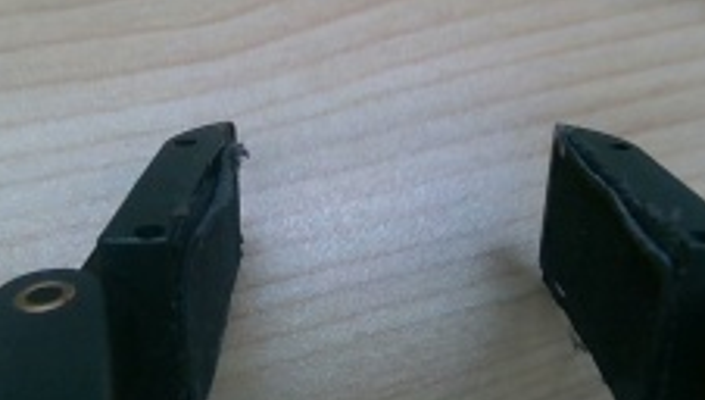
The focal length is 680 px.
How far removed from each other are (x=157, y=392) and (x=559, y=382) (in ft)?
0.20

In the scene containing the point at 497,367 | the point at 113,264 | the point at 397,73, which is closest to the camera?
the point at 113,264

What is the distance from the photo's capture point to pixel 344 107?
0.12m

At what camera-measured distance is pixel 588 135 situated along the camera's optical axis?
90mm

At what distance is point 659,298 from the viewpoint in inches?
2.80

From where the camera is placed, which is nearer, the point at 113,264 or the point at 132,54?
the point at 113,264

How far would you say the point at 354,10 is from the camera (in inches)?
5.27

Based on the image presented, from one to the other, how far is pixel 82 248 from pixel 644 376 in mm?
83

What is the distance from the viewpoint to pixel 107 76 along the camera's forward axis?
12.3cm

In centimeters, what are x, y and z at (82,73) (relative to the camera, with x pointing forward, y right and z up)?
(12.3, -5.0, 2.4)

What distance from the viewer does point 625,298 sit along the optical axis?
0.254ft

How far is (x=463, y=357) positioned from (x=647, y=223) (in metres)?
0.04

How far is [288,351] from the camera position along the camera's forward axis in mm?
104

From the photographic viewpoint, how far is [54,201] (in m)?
0.11

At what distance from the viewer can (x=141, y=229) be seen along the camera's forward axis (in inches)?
2.75

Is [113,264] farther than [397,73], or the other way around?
[397,73]

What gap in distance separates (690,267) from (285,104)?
7.5 cm

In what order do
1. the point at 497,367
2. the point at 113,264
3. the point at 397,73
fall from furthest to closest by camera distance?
1. the point at 397,73
2. the point at 497,367
3. the point at 113,264

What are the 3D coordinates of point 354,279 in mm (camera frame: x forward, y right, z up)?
(110, 0, -13)

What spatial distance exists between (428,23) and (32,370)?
101 millimetres

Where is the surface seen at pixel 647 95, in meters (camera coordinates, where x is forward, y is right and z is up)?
(0.131, 0.057, 0.020)

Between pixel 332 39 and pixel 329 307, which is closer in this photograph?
pixel 329 307
